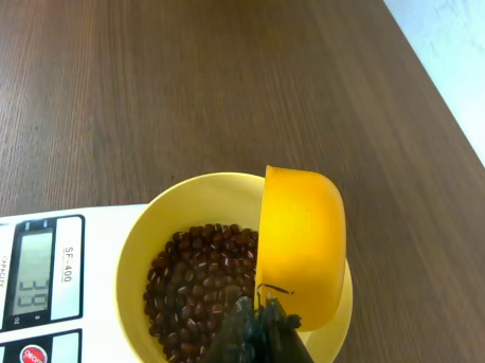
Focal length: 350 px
Would you mind estimating how wide the display is?
=> 1.9cm
Sanity check: how long is the display really?
(a) 2.6cm (b) 0.8cm (c) 1.4cm (d) 4.9cm
=> d
Which one's nearer, the pale-yellow bowl or the scoop located at (303,233)?
(a) the pale-yellow bowl (b) the scoop
=> b
I'd like the distance from the camera to the scale located at (42,333).
(a) 19.1cm (b) 13.3cm
=> a
what is distance between the scoop located at (303,233) and the scale located at (42,333)
(a) 16.6cm (b) 1.6cm (c) 7.6cm (d) 3.5cm
=> a
Depth of the display from the viewer?
(a) 20.6cm (b) 99.3cm (c) 58.8cm (d) 34.7cm
=> a
